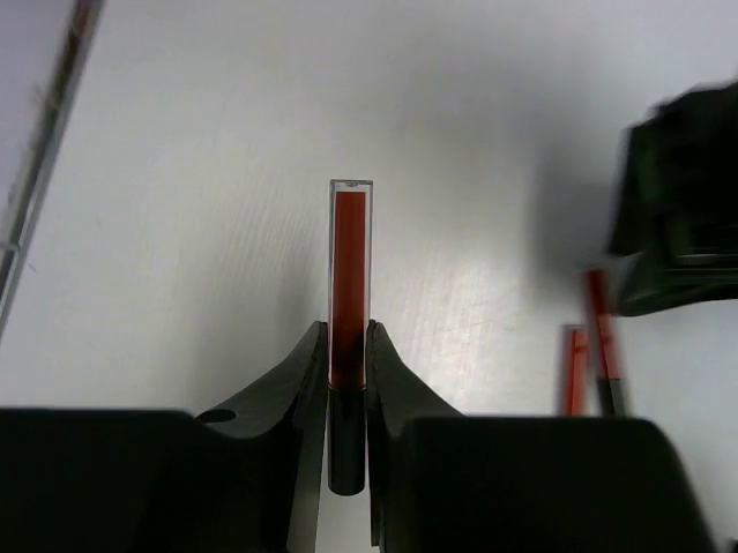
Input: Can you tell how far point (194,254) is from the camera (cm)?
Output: 26.1 cm
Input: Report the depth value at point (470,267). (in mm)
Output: 261 mm
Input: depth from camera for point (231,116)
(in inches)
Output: 10.7 in
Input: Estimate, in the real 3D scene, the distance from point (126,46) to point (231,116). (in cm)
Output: 8.0 cm
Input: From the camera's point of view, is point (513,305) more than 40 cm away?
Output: No
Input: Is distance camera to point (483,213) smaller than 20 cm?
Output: No
